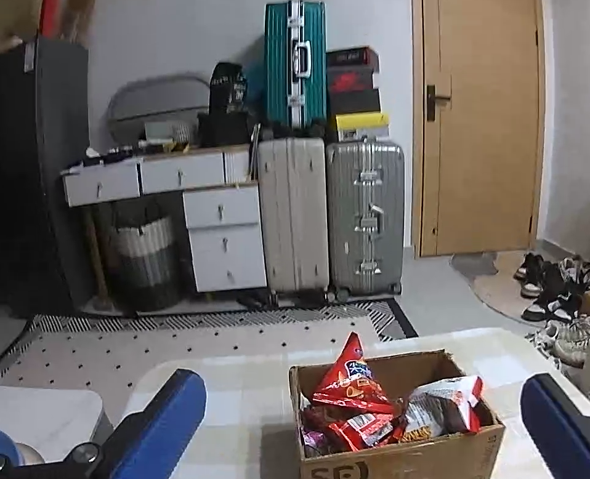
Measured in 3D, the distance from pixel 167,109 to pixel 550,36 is 2.98 meters.
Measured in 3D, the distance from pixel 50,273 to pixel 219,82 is 1.52 meters.
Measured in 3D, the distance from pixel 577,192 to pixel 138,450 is 3.18 meters.
